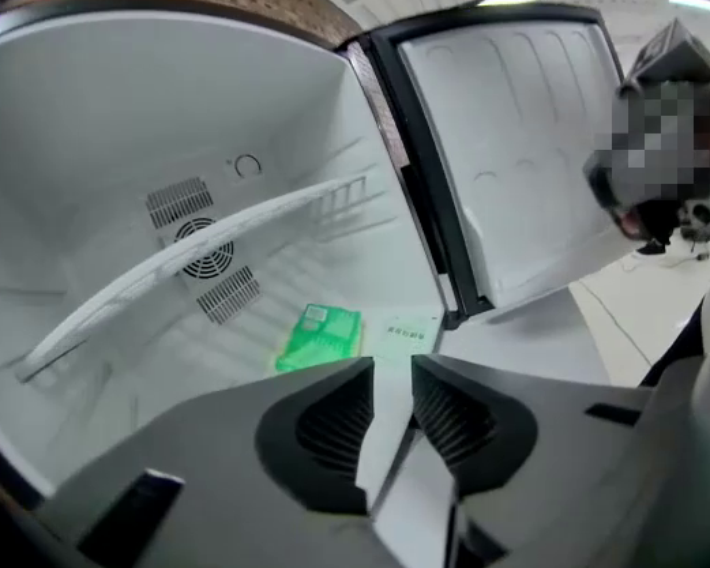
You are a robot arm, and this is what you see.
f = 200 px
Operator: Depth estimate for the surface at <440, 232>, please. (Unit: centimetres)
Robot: 26.3cm
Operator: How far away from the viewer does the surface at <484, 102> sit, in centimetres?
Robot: 16.7cm
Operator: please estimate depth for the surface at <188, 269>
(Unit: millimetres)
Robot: 259mm
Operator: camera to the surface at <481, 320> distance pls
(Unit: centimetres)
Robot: 28.8cm
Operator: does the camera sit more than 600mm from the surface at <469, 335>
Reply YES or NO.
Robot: NO
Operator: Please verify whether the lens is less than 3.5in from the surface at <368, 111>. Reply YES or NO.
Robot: NO
